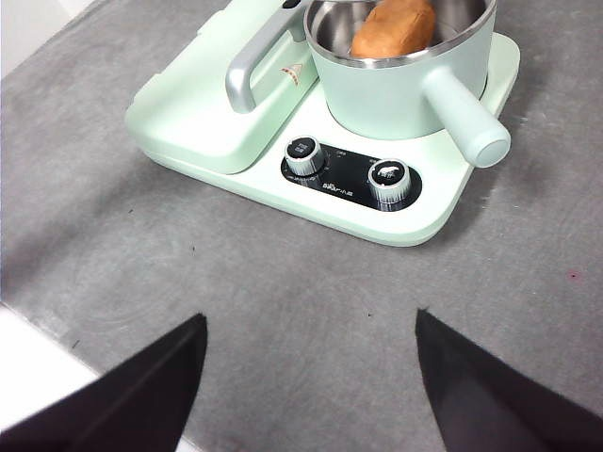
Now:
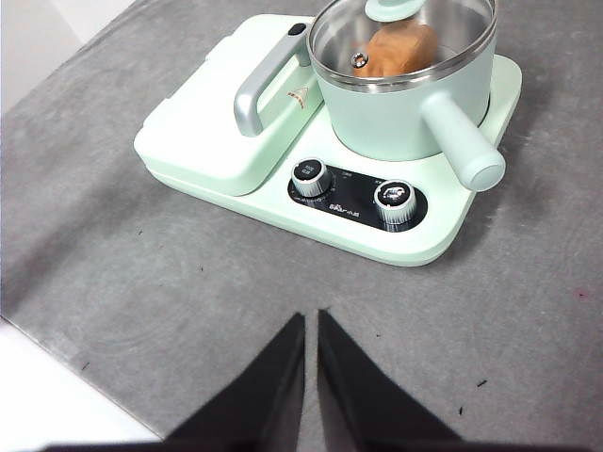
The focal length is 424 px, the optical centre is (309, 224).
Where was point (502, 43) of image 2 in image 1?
[501, 21]
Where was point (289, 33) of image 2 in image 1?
[283, 6]
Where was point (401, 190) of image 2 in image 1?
[396, 169]
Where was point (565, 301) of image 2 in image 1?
[557, 282]
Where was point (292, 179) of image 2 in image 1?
[285, 157]
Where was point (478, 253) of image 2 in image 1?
[471, 234]
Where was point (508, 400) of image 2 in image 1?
hidden
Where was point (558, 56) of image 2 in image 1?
[556, 35]
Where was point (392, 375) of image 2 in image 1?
[383, 354]
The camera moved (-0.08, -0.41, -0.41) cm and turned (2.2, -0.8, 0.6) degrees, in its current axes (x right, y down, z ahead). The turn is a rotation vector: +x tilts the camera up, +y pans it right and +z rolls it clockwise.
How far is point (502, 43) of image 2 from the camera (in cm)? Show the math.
Same point in image 1: (501, 21)
Lens distortion: small
Without the rotation = (501, 21) rotated by (-2.2, 0.8, -0.6) degrees = (503, 37)
Disparity in y = 37 - 43 = -6 px, too small to triangulate
Estimated depth ≈ 52.2 cm
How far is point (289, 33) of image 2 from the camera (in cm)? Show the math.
Same point in image 1: (283, 6)
Lens distortion: small
Without the rotation = (283, 6) rotated by (-2.2, 0.8, -0.6) degrees = (287, 27)
Disparity in y = 27 - 33 = -6 px, too small to triangulate
Estimated depth ≈ 42.7 cm
